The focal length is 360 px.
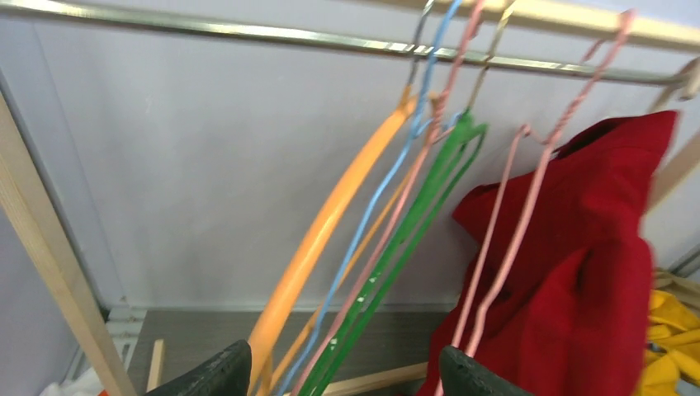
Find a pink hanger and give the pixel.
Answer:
(506, 265)

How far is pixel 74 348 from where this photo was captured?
0.506 meters

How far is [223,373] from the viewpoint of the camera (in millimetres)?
83

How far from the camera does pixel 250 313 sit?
58.6cm

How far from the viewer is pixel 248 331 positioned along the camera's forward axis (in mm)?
572
